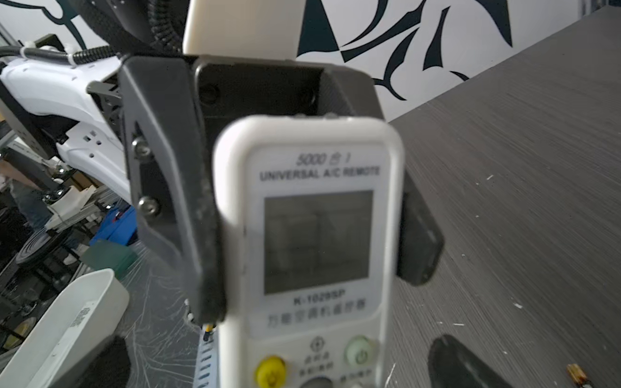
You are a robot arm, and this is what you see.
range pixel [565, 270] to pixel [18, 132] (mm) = 618
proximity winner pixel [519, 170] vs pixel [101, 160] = pixel [101, 160]
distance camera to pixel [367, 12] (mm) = 616
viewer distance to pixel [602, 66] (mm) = 518
